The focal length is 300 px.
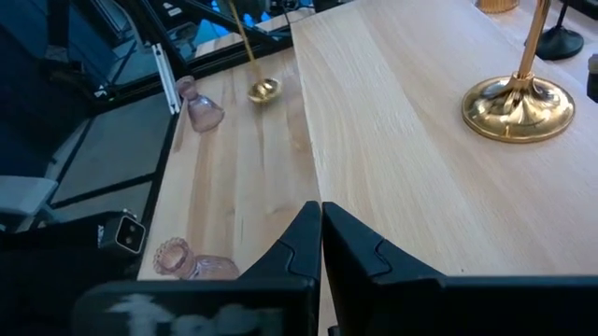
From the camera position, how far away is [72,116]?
2.570 metres

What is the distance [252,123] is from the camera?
0.545m

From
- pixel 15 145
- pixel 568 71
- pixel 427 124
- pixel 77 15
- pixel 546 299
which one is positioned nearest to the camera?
pixel 546 299

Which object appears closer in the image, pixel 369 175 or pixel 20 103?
pixel 369 175

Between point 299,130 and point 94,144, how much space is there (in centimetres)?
248.6

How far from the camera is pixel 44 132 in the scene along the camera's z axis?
2307 millimetres

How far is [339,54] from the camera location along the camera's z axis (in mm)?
332

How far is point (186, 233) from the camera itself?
0.429 m

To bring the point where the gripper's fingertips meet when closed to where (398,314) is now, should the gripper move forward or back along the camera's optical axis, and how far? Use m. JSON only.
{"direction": "back", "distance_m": 0.060}

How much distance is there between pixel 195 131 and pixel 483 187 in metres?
0.510

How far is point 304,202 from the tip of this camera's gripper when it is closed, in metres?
0.296

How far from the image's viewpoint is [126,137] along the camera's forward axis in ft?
7.579

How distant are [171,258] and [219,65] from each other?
0.521m

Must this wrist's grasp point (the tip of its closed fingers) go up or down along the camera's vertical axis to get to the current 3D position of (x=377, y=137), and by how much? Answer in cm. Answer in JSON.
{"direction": "up", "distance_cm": 4.1}

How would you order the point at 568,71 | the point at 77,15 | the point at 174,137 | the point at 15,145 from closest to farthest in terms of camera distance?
the point at 568,71 < the point at 174,137 < the point at 15,145 < the point at 77,15

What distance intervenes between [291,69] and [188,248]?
17.05 inches

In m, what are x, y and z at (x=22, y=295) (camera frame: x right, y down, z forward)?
(-0.628, 0.297, 0.688)

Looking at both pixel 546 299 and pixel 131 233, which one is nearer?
pixel 546 299

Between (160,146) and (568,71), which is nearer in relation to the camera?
(568,71)

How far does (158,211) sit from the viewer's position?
47.5 centimetres

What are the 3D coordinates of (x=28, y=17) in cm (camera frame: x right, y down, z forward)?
(-207.5, -114.4, 232.3)

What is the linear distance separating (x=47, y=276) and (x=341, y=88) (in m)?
0.835

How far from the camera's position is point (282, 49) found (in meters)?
0.685

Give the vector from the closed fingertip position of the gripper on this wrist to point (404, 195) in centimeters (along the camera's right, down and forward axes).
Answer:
(6.0, 0.1, 9.2)

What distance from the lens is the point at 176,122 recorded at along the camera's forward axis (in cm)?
62.5

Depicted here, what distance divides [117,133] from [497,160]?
2.713 m

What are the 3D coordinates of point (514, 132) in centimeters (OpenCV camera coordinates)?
(14.2, -2.2, 19.7)
